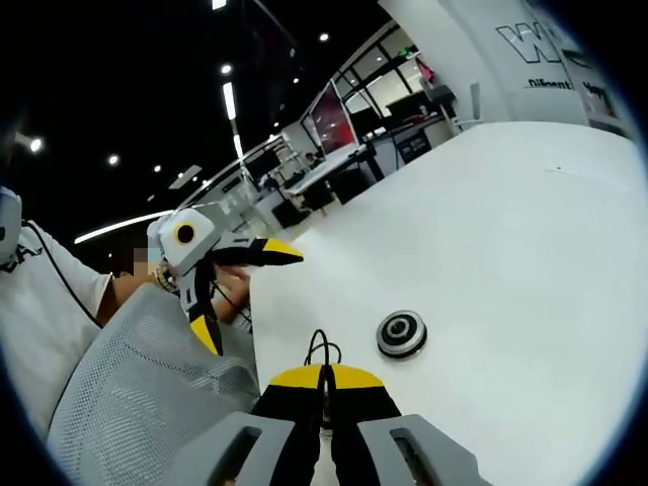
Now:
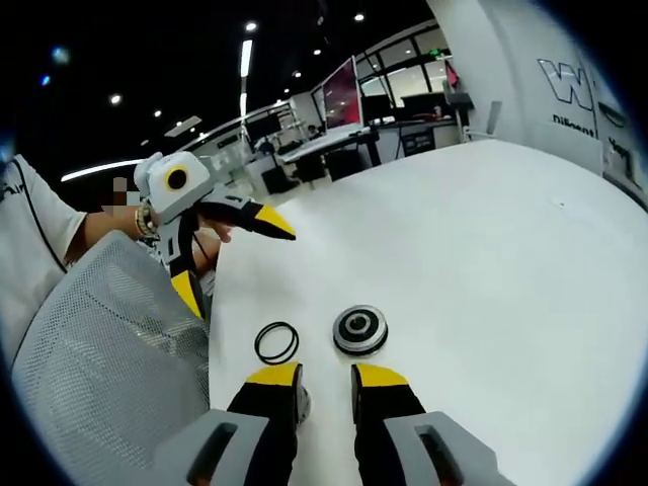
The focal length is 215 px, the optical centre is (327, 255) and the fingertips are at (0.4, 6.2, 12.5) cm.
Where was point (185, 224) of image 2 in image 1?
[201, 274]
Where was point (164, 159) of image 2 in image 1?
[170, 218]
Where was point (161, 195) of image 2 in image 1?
[174, 251]
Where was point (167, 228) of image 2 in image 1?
[185, 279]
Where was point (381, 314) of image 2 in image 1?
[418, 315]
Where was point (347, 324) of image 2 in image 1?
[389, 330]
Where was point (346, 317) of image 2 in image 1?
[387, 324]
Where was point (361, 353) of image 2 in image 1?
[405, 355]
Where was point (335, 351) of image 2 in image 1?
[380, 357]
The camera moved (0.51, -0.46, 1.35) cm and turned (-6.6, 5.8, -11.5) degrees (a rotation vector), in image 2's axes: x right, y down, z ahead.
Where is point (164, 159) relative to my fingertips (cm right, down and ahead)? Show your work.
Match in image 1: (170, 218)
Lens distortion: too large to triangulate
Depth by eye: about 17.1 cm
Right of the camera: about -18.2 cm
Down from the camera: about -10.7 cm
Offset = (right, down, depth) - fingertips = (-18.2, -10.7, 17.1) - (0.4, 6.2, 12.5) = (-18.6, -16.9, 4.6) cm
Is that point where the fingertips would close? no
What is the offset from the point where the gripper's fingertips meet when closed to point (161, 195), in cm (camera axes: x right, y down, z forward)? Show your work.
Match in image 1: (174, 251)
Lens distortion: too large to triangulate
Depth by eye: about 17.4 cm
Right of the camera: about -17.8 cm
Down from the camera: about -6.4 cm
Offset = (right, down, depth) - fingertips = (-17.8, -6.4, 17.4) - (0.4, 6.2, 12.5) = (-18.2, -12.6, 4.9) cm
Is that point where the fingertips would close? no
